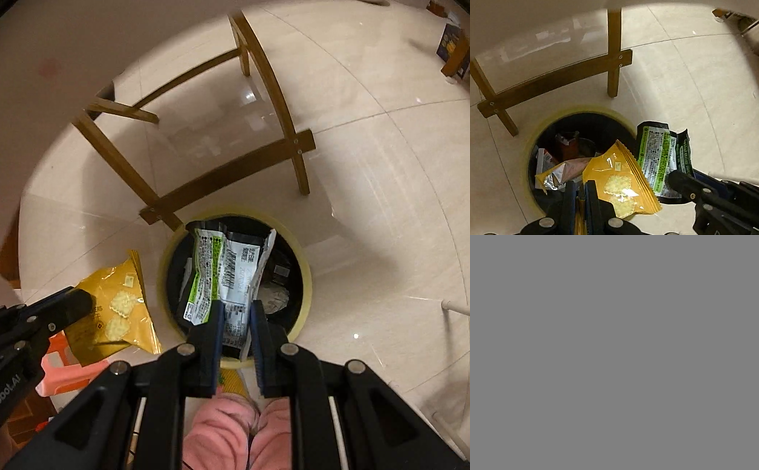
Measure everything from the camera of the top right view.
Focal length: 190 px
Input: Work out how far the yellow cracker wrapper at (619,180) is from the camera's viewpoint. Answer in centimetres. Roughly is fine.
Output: 13 centimetres
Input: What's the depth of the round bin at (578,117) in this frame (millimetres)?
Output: 353 millimetres
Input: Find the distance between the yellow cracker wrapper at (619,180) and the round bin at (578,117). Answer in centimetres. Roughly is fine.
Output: 24 centimetres
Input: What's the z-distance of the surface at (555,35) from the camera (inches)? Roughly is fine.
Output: 24 inches
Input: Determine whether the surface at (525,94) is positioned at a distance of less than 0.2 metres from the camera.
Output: no
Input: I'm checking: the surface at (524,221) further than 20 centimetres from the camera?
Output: yes
